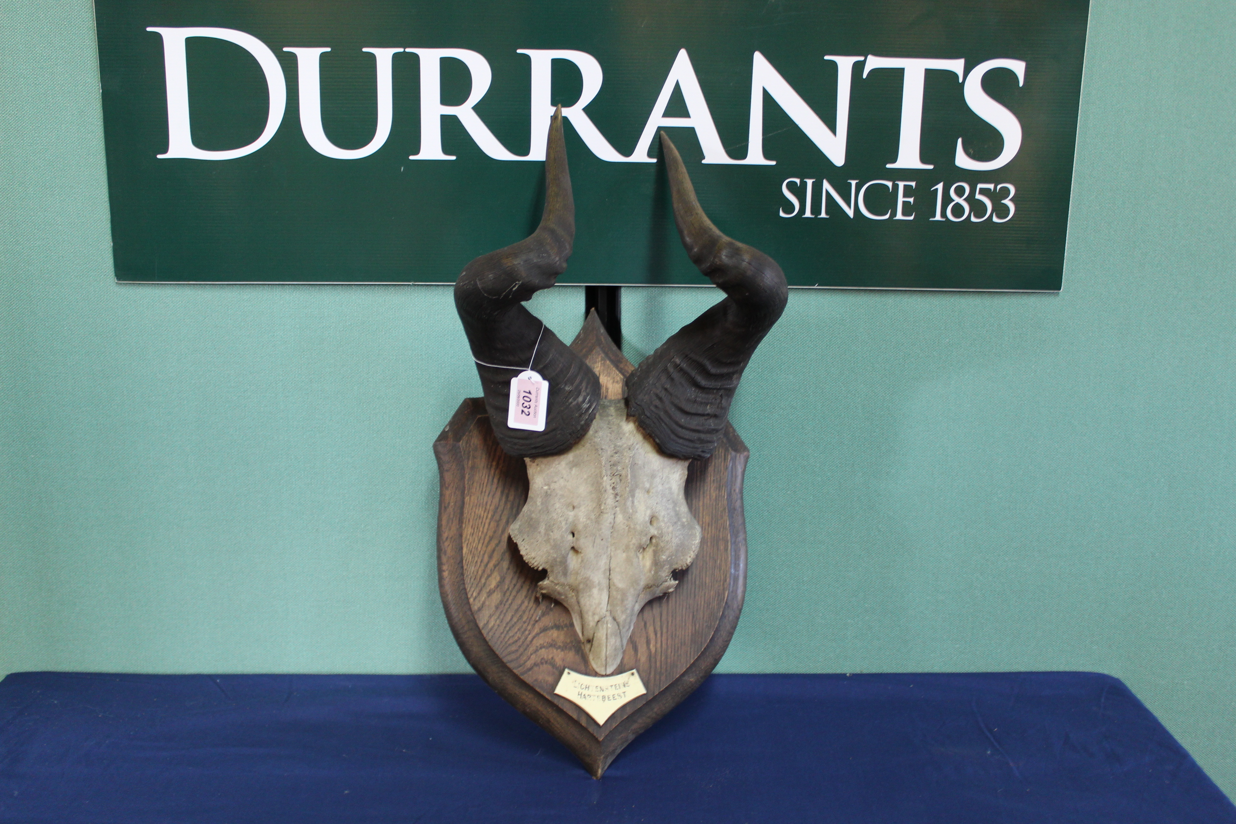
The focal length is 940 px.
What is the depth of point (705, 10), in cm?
87.5
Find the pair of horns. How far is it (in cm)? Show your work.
Position in the image: (663, 375)
Edge pixels: (460, 319), (767, 331)
Span in the image = √((767 - 460)² + (331 - 319)²) = 307 px
True span ≈ 25.1 cm
Depth = focal length × true span / span in the image = 940 × 25.1 / 307 = 76.9 cm
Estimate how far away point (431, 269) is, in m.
0.911
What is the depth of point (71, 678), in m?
0.975
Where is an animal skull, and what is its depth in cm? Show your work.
Position in the image: (598, 441)
Edge pixels: (603, 674), (663, 135)
Span in the image = √((663 - 603)² + (674 - 135)²) = 542 px
True span ≈ 45.7 cm
Depth = focal length × true span / span in the image = 940 × 45.7 / 542 = 79.3 cm
